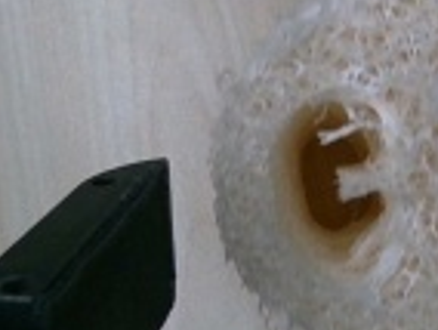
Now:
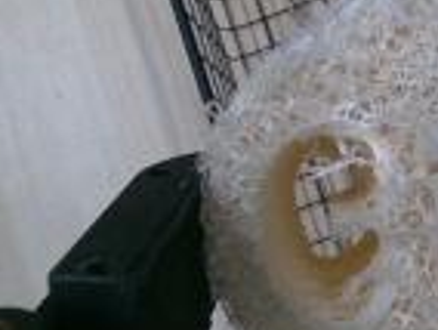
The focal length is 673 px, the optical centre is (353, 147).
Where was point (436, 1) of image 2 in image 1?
moved
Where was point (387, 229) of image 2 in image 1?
moved
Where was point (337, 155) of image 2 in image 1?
moved
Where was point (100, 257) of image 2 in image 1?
on the gripper
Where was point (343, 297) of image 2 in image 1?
moved
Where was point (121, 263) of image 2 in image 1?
on the gripper
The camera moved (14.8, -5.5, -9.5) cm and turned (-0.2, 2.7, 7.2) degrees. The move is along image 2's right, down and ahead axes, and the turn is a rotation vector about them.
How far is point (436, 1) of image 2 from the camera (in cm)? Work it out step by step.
Same point in image 1: it moved, so can't triangulate
Depth ≈ 7.1 cm
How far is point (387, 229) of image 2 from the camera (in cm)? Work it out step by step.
Same point in image 1: it moved, so can't triangulate
Depth ≈ 7.4 cm
